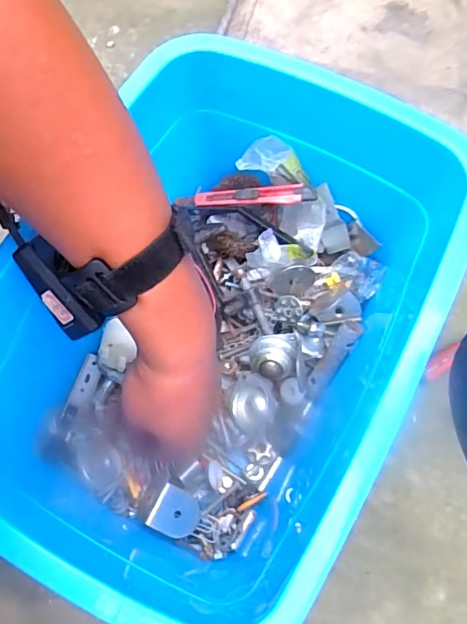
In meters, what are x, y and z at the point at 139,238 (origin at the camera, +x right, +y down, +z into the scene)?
(-0.051, -0.039, 0.260)

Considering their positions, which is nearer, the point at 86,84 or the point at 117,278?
the point at 86,84

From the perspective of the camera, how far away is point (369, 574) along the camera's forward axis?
448 millimetres

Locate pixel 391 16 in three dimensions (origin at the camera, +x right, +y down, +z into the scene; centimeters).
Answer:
(20.9, -39.4, 70.1)

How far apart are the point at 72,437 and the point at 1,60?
36.4cm

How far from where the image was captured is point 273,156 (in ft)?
1.459

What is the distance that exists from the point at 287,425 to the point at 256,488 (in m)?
0.068

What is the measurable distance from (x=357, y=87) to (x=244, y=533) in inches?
15.08

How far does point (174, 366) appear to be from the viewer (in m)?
0.300

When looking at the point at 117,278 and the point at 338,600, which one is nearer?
the point at 117,278

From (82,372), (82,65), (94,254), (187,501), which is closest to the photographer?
(82,65)

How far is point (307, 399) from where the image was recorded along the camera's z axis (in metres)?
0.477

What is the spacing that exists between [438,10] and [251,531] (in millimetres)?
711

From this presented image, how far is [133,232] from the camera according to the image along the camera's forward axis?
0.841 ft

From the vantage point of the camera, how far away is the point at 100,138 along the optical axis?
0.230 meters

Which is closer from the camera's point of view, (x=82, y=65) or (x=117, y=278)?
(x=82, y=65)

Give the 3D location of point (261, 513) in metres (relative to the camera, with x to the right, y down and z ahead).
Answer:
(0.027, 0.191, 0.449)

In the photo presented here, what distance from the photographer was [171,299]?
0.917 ft

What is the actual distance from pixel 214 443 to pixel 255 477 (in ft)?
0.167

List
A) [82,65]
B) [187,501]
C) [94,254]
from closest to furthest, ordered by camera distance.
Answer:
[82,65] < [94,254] < [187,501]

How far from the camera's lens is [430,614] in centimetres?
43.3

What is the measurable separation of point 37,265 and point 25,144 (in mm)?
99

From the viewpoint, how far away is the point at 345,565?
45.2 cm
